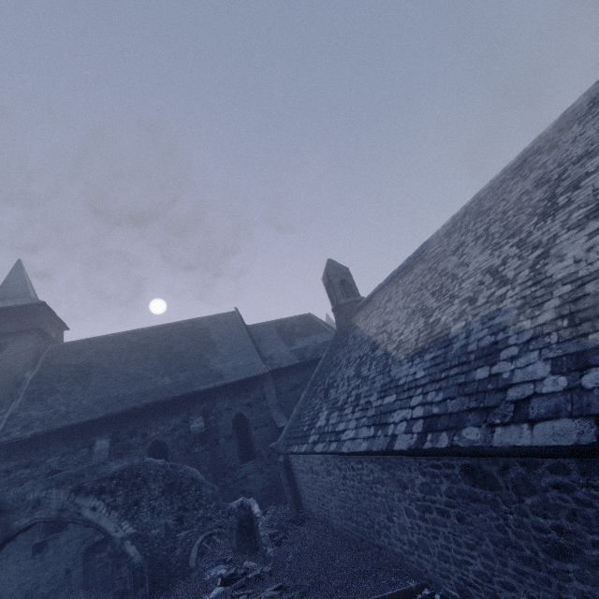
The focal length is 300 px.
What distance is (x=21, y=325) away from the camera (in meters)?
18.1

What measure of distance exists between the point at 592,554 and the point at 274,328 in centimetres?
2090

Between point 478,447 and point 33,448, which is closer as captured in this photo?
point 478,447

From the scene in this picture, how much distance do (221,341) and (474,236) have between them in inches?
660

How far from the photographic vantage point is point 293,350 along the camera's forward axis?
20828mm

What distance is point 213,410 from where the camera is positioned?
16.9 metres

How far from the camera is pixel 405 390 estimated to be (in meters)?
7.16

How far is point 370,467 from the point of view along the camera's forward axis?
7.59 meters

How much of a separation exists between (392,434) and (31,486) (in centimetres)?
1232

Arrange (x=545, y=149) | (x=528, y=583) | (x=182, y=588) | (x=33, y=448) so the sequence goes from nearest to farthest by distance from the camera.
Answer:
(x=528, y=583)
(x=545, y=149)
(x=182, y=588)
(x=33, y=448)

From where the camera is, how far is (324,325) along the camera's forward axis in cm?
2411

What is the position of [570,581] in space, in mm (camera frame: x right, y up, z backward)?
(3311, -3449, -3660)

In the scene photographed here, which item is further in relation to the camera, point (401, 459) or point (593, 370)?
point (401, 459)

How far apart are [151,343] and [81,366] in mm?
3934

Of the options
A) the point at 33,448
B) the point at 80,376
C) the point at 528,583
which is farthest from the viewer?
the point at 80,376

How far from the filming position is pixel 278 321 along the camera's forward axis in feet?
80.7

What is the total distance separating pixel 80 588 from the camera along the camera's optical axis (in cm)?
1244

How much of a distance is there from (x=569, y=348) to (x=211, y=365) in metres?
17.7

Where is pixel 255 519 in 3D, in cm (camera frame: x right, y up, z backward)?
(-146, -741, -1007)

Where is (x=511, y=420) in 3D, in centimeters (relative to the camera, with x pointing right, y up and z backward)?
(289, -165, -409)

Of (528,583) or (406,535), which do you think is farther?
(406,535)

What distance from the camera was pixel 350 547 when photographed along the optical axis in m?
8.33

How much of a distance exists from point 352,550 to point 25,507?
1076cm
